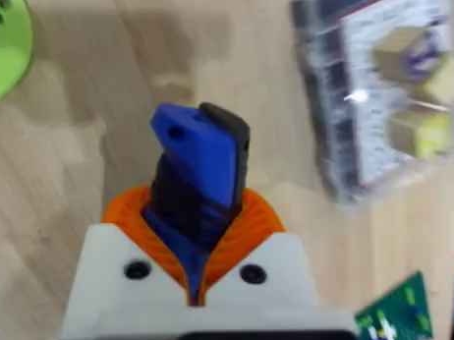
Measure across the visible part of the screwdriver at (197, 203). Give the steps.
True size ≈ 4.1 cm
Edges: (149, 198), (240, 208)
Size in the image = √((240 − 149)² + (208 − 198)²) = 92 px
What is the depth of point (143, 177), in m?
0.284
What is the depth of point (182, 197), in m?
0.155
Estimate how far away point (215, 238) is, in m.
0.154
